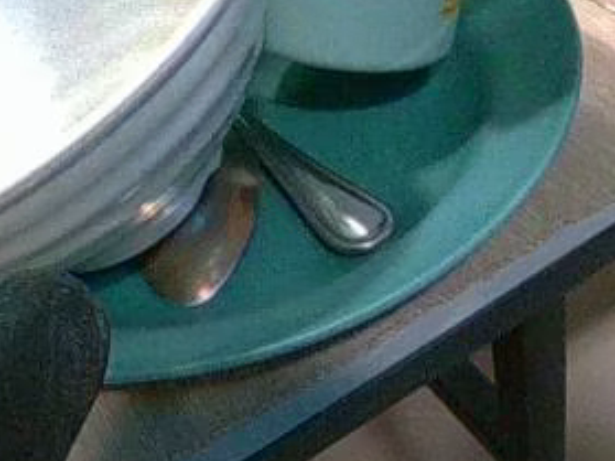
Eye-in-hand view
Question: I'd like the distance from the camera to the surface at x=303, y=362. In cm, please. Leave out the unit.
Answer: 23.0

Question: I'd like the distance from the camera to the surface at x=452, y=349. In cm, please. Leave out the unit.
Answer: 23.8

Question: I'd like the distance from the camera to the surface at x=212, y=340. In cm, please. Leave out the unit.
Answer: 21.4

